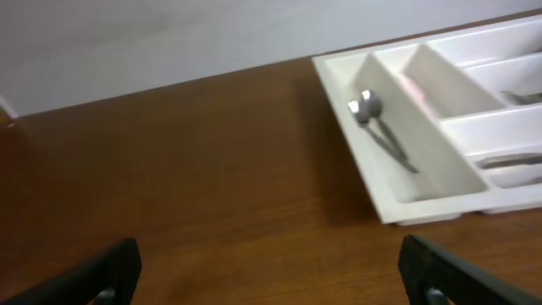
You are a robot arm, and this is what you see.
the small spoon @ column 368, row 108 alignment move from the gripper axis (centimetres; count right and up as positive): 13.5, -4.1
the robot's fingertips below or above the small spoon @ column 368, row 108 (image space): below
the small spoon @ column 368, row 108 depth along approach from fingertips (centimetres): 30.2
